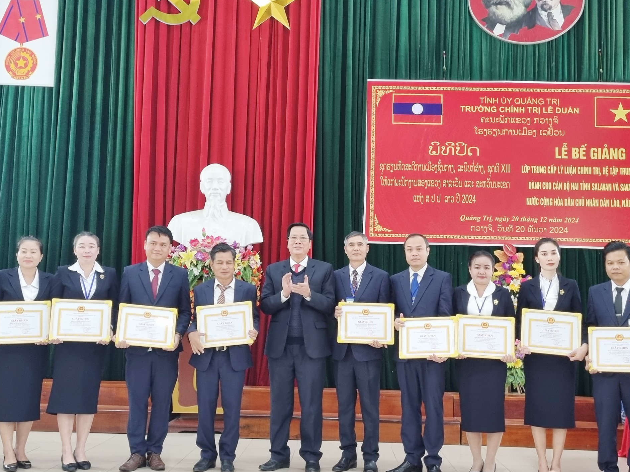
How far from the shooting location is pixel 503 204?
6.06 meters

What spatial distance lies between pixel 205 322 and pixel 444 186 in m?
2.87

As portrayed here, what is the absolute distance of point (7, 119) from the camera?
6.40 metres

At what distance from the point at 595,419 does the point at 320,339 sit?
8.57 feet

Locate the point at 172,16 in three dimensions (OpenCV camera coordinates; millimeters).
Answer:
(-1293, -1991, 6270)

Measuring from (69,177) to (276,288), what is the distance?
300cm

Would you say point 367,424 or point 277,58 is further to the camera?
point 277,58

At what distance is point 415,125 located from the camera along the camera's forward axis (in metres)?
6.13

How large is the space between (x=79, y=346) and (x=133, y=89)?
124 inches

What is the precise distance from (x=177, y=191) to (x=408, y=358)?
3.01m

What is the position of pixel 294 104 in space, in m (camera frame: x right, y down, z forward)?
(-0.18, -1.18, 6.24)

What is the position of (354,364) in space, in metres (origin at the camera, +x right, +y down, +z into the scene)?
(0.23, 0.76, 4.13)

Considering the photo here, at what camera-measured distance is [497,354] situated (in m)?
3.87

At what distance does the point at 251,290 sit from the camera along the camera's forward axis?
4238 millimetres

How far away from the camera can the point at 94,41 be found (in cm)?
644

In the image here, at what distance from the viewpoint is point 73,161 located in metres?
6.29

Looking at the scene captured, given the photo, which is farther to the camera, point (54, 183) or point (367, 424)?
point (54, 183)

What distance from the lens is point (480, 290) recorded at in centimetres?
407

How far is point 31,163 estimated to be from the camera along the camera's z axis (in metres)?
6.36

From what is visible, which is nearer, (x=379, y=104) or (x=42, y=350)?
(x=42, y=350)

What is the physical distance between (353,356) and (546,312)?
1130mm
